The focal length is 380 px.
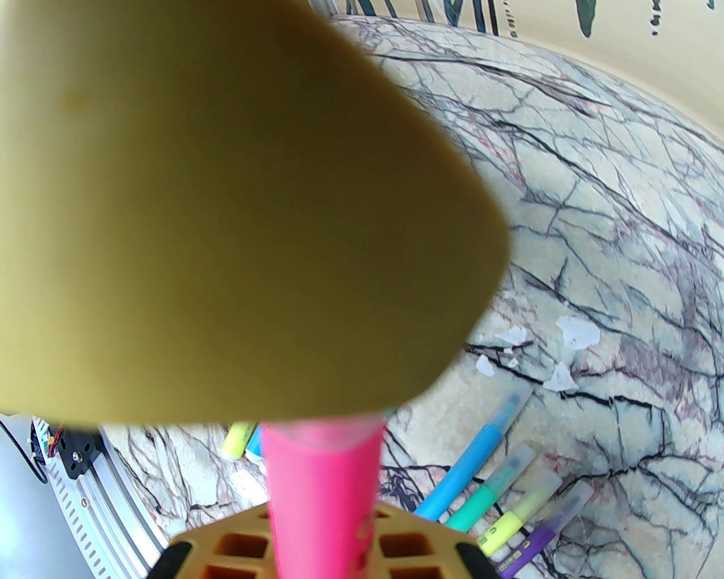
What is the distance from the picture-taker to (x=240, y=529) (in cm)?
6.4

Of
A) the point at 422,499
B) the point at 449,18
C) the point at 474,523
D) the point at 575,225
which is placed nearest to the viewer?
the point at 474,523

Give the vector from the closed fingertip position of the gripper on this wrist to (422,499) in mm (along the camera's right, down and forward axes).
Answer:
(59, 81, 117)

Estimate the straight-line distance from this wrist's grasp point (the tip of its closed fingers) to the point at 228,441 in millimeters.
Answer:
188

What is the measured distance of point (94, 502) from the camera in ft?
0.916

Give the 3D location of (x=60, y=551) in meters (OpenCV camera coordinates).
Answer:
(-0.304, 0.295, 0.261)

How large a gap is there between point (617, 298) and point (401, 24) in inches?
20.93

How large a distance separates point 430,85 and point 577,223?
9.64 inches

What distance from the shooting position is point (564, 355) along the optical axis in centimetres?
21.5

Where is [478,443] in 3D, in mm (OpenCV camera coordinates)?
(93, 91, 203)

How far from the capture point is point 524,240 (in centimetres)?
26.3

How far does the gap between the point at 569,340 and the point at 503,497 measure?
114 mm

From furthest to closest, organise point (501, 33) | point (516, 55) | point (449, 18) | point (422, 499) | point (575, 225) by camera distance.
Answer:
point (449, 18), point (501, 33), point (516, 55), point (575, 225), point (422, 499)

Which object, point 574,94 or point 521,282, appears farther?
point 574,94

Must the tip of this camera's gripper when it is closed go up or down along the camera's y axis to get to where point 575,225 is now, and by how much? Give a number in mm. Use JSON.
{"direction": "up", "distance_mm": 103}

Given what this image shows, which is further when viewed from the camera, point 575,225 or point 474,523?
point 575,225

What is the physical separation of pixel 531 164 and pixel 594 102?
0.506ft

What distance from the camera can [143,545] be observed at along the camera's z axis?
24.5cm

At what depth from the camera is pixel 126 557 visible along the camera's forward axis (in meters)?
0.242

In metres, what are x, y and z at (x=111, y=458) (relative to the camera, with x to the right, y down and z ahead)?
(-0.207, 0.160, 0.296)

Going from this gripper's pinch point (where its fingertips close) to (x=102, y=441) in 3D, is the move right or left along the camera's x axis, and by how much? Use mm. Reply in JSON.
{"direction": "left", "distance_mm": 227}

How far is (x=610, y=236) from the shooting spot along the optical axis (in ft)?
0.775

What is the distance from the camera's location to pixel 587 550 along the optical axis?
0.147m

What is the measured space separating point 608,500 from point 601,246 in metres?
0.191

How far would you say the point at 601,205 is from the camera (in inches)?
9.83

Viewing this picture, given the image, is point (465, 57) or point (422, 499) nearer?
point (422, 499)

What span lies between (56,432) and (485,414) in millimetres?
425
